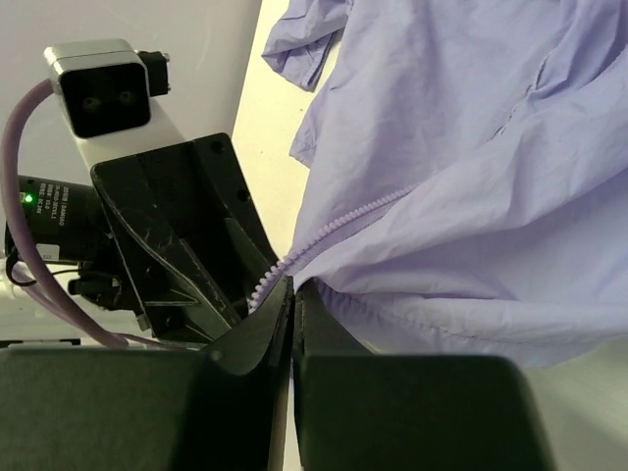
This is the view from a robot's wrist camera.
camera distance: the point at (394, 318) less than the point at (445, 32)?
Yes
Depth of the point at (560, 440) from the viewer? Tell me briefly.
225 mm, roughly.
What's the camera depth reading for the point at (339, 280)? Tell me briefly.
Roughly 145 mm from the viewpoint.
